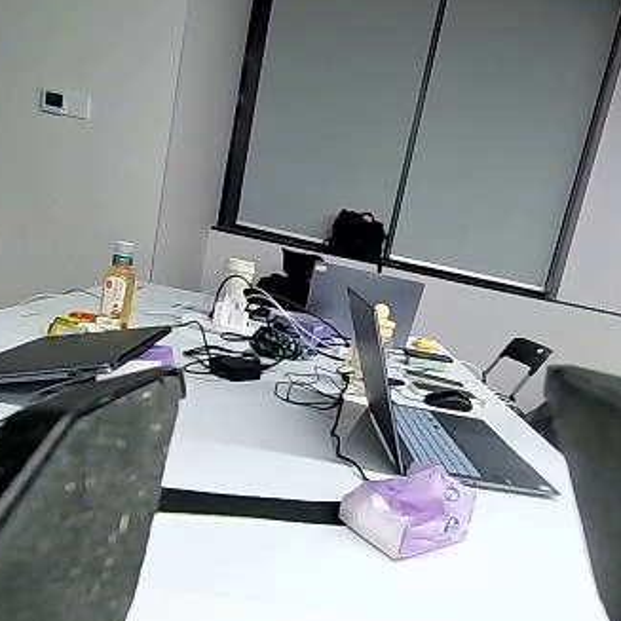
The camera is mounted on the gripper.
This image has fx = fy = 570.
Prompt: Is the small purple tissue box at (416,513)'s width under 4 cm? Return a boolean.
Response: False

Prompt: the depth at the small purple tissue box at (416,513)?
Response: About 57.7 cm.

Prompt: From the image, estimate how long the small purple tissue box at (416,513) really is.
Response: My estimate is 13.4 cm.

